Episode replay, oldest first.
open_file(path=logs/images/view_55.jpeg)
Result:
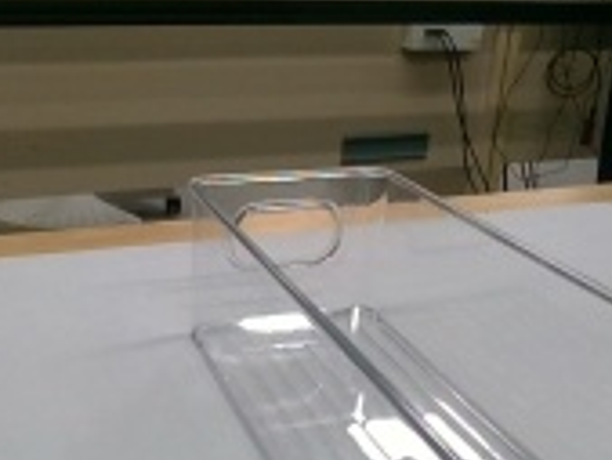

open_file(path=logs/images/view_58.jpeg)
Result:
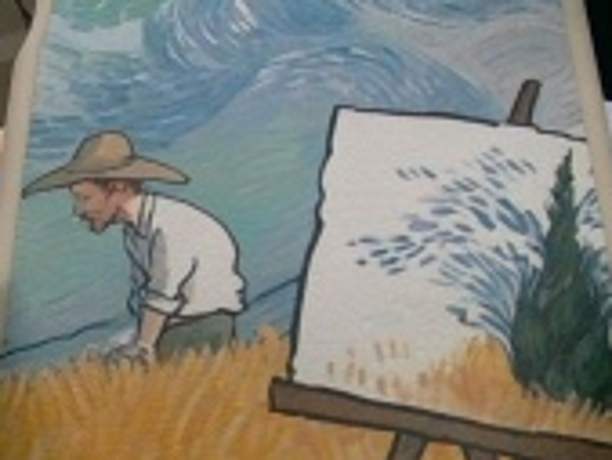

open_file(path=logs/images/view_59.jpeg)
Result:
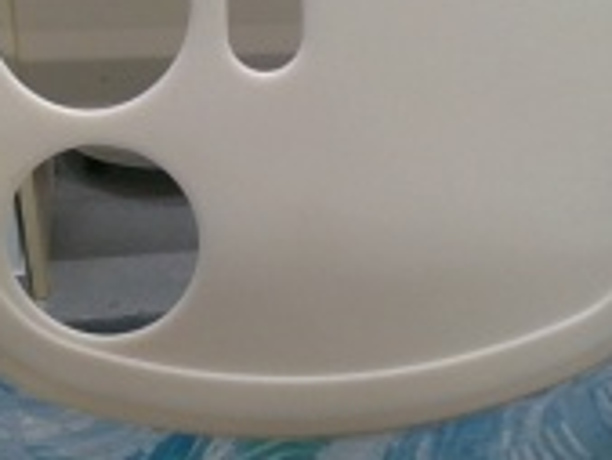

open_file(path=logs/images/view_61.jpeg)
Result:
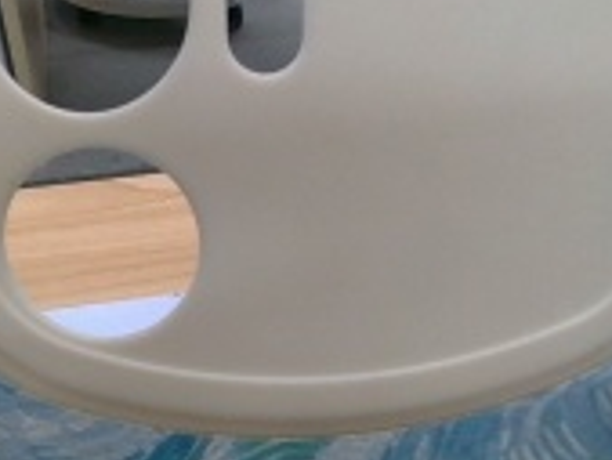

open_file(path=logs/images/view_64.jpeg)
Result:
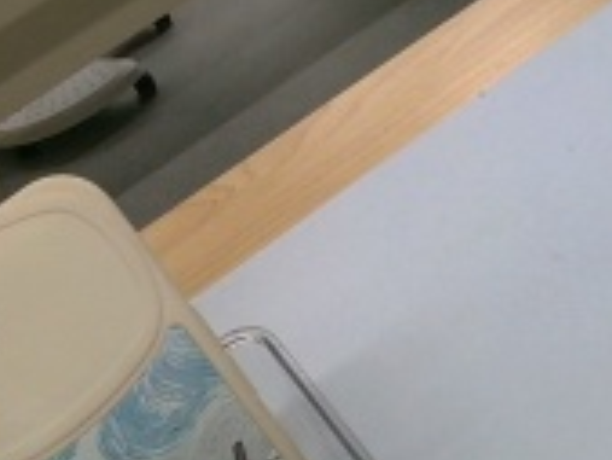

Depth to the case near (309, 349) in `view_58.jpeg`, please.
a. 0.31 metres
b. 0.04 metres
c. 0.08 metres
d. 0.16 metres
c
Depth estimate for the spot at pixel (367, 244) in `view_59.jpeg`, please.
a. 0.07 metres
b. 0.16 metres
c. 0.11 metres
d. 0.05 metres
a
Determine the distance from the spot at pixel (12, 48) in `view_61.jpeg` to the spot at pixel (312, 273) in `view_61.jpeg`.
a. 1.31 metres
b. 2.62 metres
a
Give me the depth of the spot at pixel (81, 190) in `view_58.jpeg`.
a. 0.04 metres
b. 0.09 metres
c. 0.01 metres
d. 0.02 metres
b
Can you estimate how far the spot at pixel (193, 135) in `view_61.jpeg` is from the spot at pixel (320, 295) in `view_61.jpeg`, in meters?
0.02 metres
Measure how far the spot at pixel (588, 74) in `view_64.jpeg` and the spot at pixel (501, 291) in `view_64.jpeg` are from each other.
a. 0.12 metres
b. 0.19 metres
a
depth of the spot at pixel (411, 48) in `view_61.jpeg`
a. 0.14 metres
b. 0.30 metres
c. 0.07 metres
c
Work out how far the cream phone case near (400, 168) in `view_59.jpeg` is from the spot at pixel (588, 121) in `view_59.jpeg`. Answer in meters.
0.02 metres
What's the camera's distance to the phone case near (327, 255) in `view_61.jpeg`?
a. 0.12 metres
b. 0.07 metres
b
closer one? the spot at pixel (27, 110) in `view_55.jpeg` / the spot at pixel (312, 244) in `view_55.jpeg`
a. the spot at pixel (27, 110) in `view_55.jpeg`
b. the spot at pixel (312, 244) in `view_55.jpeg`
b
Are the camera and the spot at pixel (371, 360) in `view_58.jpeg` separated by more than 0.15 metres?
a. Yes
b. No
b
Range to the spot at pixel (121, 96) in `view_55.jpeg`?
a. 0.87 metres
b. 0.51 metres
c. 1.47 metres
c
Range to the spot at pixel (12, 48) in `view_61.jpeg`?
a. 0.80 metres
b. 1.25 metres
b
